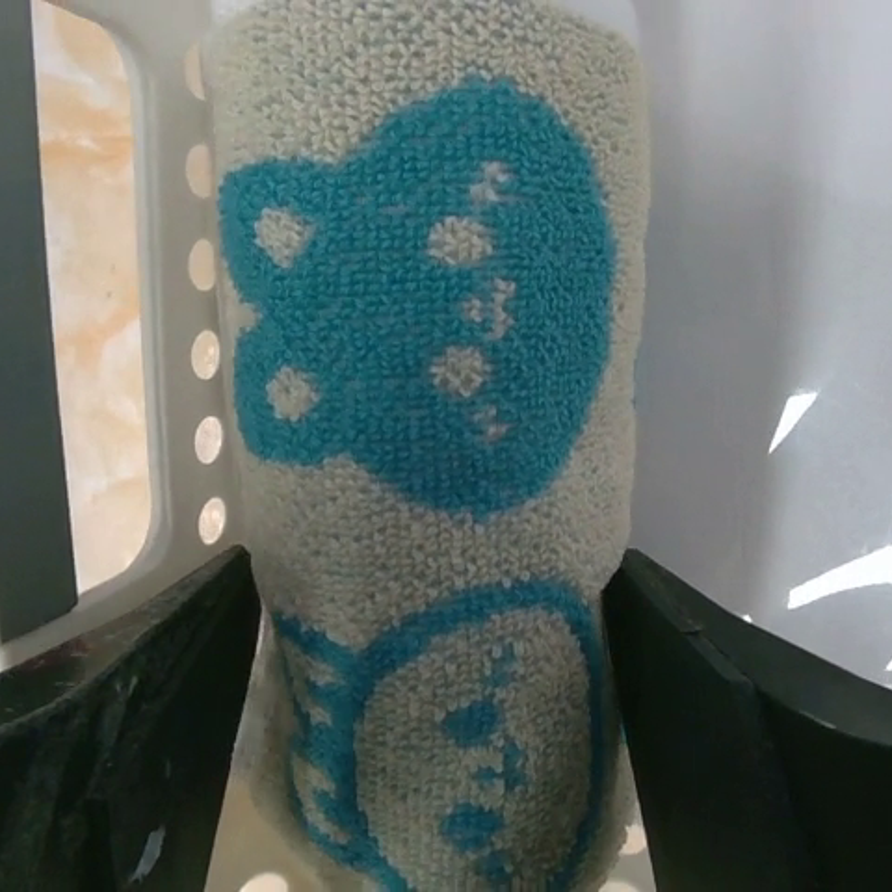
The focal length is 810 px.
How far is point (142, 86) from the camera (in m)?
0.164
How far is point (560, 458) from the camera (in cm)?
10.7
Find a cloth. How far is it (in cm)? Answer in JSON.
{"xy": [432, 125], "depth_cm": 9.5}
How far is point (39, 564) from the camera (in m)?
0.107
